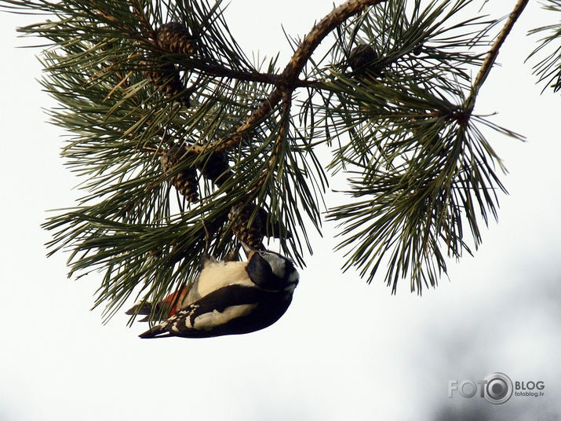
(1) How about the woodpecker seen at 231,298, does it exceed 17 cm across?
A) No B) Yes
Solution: A
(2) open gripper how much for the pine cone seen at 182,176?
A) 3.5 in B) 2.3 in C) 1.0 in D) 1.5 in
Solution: C
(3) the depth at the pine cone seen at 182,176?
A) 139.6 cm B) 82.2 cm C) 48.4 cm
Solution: B
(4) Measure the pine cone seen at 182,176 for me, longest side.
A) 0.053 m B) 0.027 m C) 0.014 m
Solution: A
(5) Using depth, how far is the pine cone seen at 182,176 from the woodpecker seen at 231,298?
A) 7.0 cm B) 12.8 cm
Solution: B
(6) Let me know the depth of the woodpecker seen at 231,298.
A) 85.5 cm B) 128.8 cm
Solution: A
